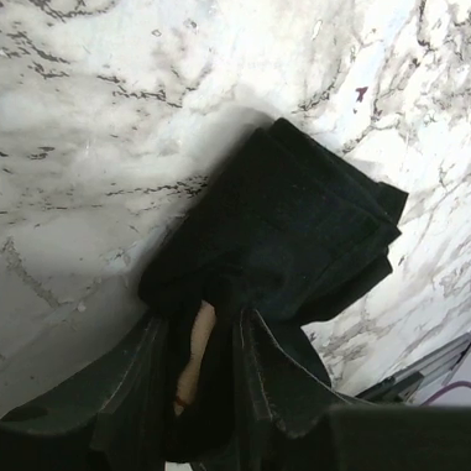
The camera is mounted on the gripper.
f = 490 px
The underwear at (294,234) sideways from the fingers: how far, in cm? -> right: 2.9 centimeters
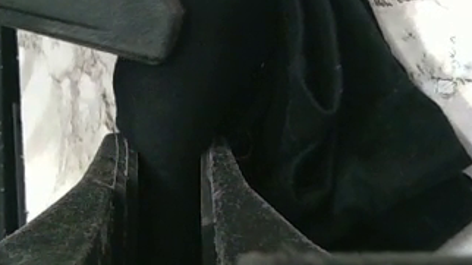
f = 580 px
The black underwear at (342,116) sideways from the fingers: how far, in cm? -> right: 4.1 centimeters
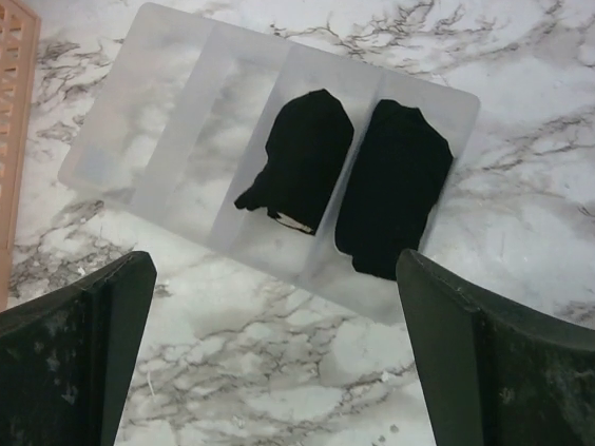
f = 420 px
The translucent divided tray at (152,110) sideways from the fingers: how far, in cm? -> left: 12.6 centimeters
